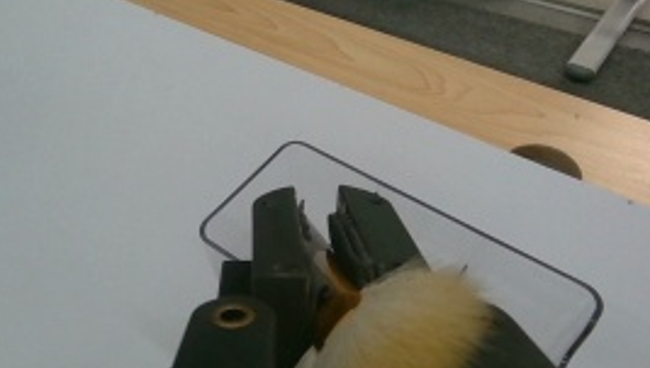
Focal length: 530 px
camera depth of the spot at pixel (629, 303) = 11.4 inches.
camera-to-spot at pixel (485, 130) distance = 15.9 inches.
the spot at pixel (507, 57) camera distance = 60.3 inches.
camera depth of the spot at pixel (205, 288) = 11.6 inches.
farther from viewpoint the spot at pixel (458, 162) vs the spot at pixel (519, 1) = The spot at pixel (519, 1).
